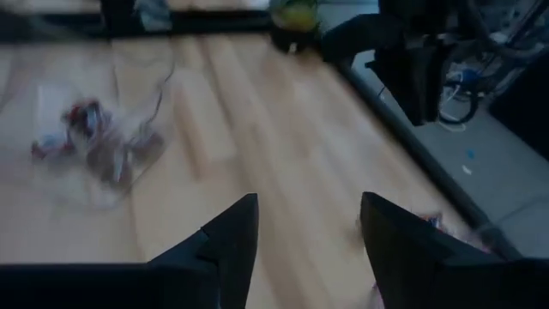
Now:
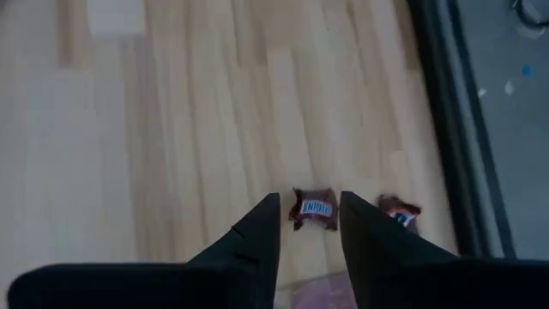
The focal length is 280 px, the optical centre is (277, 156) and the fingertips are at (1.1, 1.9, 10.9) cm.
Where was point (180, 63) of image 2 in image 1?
[262, 164]
